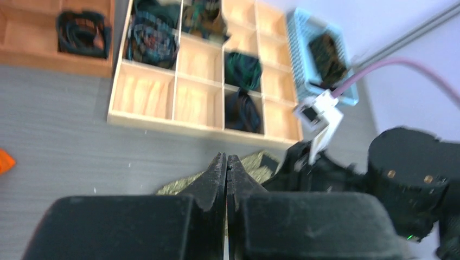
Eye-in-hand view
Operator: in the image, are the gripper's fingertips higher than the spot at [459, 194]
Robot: Yes.
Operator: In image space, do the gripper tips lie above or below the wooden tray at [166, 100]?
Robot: Below.
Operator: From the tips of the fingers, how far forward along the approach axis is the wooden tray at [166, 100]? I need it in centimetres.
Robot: 30 cm.
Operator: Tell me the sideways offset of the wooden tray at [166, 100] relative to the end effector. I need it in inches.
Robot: Left: 5 in.
